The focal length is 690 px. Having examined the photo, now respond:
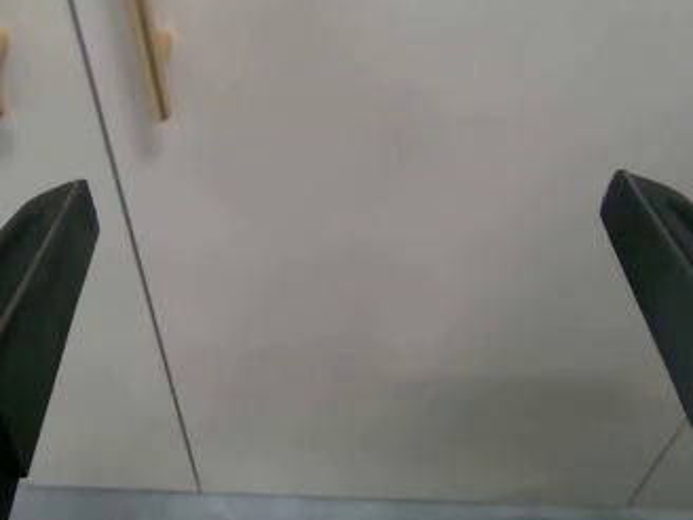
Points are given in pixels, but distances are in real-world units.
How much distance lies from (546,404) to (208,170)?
30.9cm

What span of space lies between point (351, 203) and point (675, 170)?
155mm

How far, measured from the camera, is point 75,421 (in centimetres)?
51.3

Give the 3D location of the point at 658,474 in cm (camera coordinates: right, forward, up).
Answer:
(26.3, 60.5, -18.1)

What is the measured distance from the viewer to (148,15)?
25.1 cm

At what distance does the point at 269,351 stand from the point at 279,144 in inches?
6.78

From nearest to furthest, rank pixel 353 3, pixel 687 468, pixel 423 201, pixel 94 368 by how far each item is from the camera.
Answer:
1. pixel 353 3
2. pixel 423 201
3. pixel 94 368
4. pixel 687 468

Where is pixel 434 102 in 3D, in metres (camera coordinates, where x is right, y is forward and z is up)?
(0.038, 0.302, 0.069)

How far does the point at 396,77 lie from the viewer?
292 millimetres

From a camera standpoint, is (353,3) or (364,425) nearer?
(353,3)

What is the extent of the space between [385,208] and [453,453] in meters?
0.286

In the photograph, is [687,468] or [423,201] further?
[687,468]

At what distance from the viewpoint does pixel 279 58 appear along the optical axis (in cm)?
28.3

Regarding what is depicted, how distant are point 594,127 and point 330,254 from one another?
146mm

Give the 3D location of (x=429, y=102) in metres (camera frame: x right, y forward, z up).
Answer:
(0.036, 0.302, 0.069)

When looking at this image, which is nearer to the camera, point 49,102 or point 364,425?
point 49,102

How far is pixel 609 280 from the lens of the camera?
0.399 metres

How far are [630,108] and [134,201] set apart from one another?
23.8 cm

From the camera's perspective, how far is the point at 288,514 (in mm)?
729

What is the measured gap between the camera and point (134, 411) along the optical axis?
1.651 feet

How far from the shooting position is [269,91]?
295 mm

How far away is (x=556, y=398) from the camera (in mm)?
499

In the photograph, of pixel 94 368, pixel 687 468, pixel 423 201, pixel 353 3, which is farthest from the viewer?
pixel 687 468
